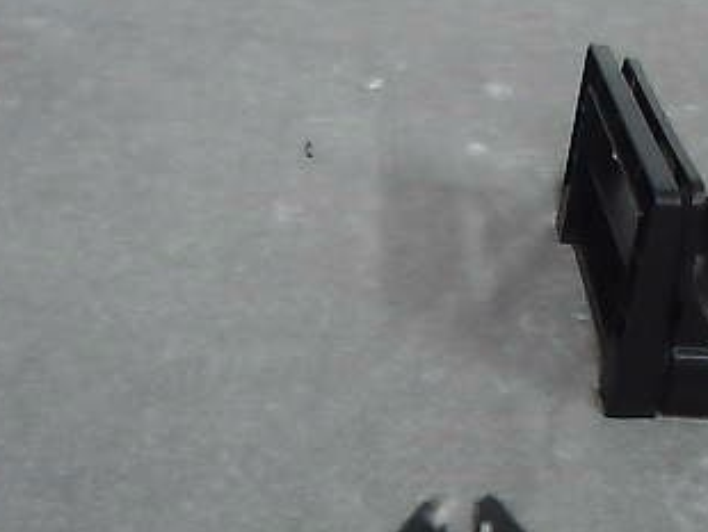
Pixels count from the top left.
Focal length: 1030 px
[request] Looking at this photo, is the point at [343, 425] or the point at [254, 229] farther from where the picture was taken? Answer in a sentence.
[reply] Of the point at [343, 425] and the point at [254, 229], the more distant from the viewpoint is the point at [254, 229].
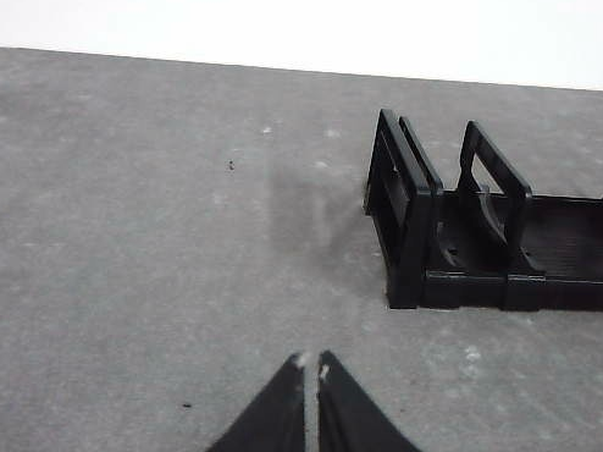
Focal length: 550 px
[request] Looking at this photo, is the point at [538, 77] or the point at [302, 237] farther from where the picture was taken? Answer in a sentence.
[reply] Of the point at [538, 77] and the point at [302, 237], the more distant from the viewpoint is the point at [538, 77].
